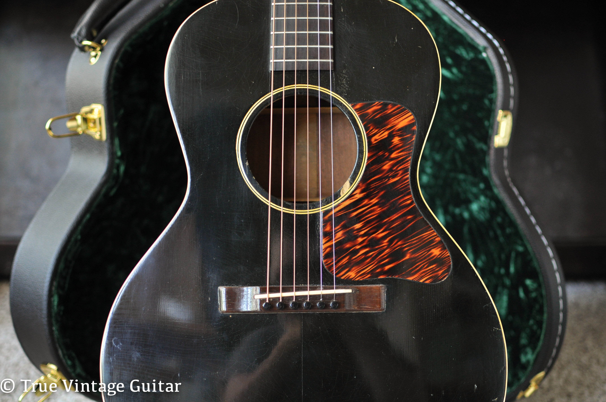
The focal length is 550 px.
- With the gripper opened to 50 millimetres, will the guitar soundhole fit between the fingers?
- No
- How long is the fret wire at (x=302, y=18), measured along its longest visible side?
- I'd put the fret wire at (x=302, y=18) at 58 millimetres.
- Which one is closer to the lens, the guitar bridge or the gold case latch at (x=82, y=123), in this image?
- The guitar bridge.
